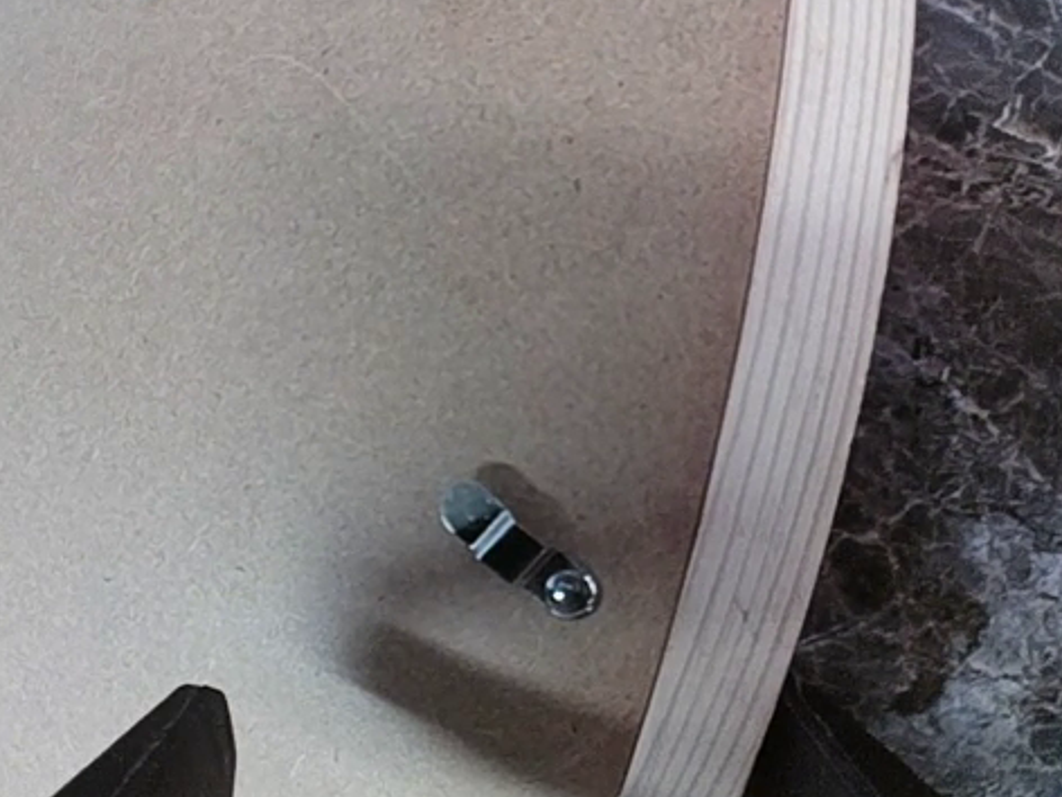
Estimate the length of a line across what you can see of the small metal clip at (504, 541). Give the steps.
Physical size ≈ 2.7 cm
Opposite edges: (446, 495), (593, 611)
Size in pixels = √((593 - 446)² + (611 - 495)²) = 187 px
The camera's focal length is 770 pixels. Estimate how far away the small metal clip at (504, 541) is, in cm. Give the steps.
Depth = focal length × physical size / size in pixels = 770 × 2.7 / 187 = 11.1 cm
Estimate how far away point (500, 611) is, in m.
0.108
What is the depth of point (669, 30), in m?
0.099
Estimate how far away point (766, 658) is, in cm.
8.9
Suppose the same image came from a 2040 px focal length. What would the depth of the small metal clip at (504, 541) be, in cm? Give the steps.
Depth = focal length × physical size / size in pixels = 2040 × 2.7 / 187 = 29.5 cm
